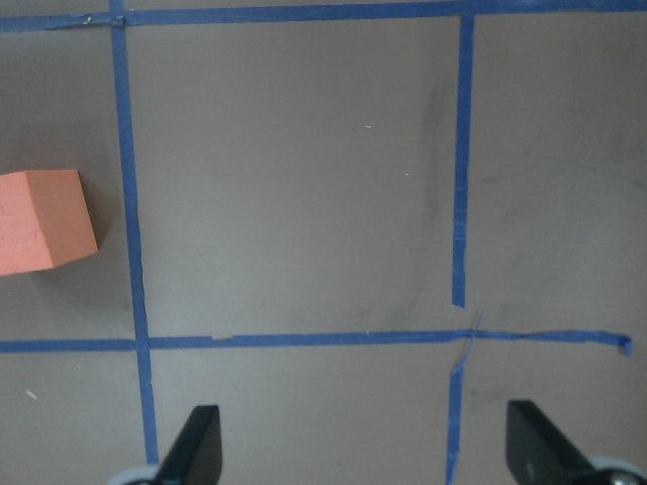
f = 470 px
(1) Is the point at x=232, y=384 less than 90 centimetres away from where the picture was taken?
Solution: Yes.
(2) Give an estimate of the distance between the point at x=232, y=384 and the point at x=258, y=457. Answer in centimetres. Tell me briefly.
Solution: Somewhere around 6.6 centimetres.
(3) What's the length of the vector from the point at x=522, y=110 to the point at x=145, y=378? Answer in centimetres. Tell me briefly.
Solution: The distance is about 34.7 centimetres.
